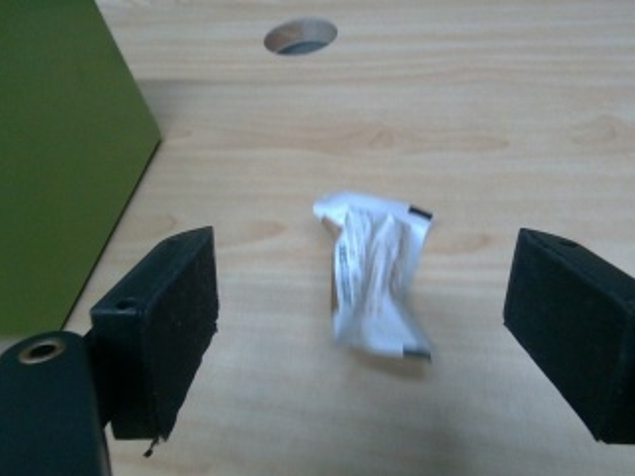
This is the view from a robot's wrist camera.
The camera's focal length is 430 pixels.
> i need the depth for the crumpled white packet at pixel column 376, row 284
That's 14.4 centimeters.
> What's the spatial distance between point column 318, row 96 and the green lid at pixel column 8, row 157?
Somewhere around 15.4 centimeters.
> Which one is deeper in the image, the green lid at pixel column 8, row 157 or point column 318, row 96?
I'd go with point column 318, row 96.
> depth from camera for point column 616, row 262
I'd say 15.6 centimeters.
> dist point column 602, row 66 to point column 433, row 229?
~14.6 centimeters
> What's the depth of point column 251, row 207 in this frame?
19.7 centimeters.
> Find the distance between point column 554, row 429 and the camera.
Estimated at 12.6 centimeters.
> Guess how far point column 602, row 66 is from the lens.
I'd estimate 22.8 centimeters.
